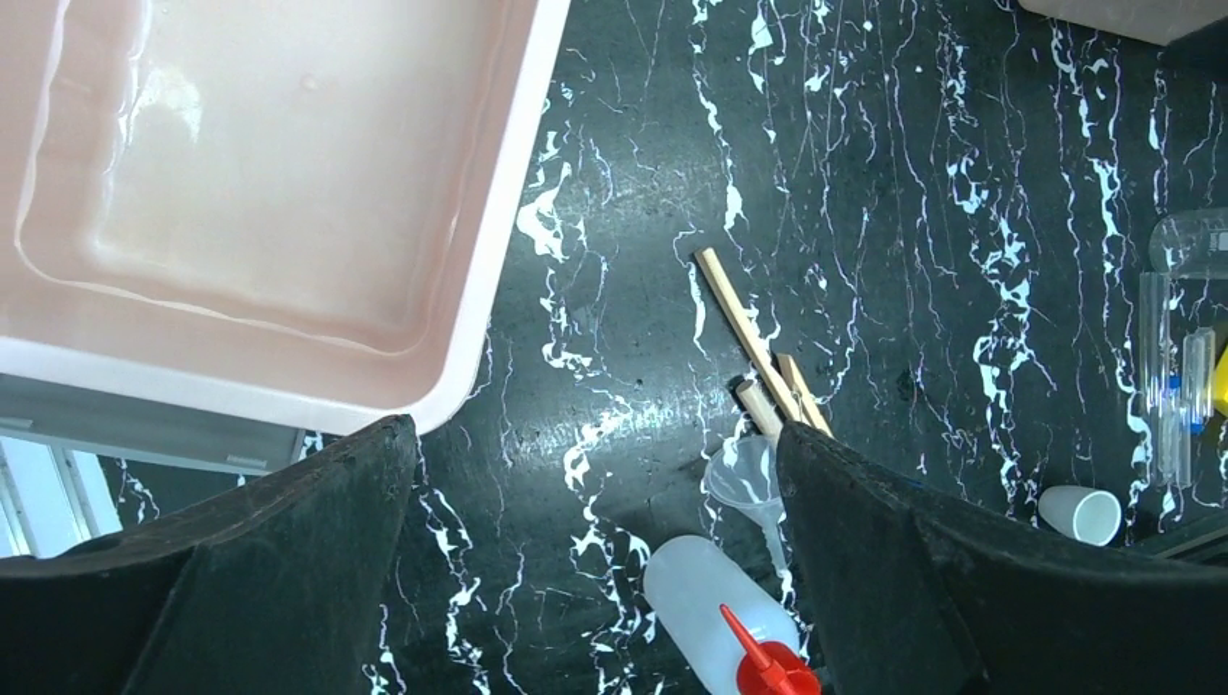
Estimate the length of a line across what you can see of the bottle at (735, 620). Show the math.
Physical size ≈ 5.8 cm
Edge pixels: (685, 656), (770, 596)
Size in the image = √((770 - 685)² + (656 - 596)²) = 104 px
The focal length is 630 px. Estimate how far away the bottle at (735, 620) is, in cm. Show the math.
Depth = focal length × physical size / size in the image = 630 × 5.8 / 104 = 35.1 cm
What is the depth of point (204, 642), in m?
0.07
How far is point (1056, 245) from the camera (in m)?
0.48
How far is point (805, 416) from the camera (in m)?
0.42
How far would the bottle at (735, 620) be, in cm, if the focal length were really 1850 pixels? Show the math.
Depth = focal length × physical size / size in the image = 1850 × 5.8 / 104 = 103.2 cm
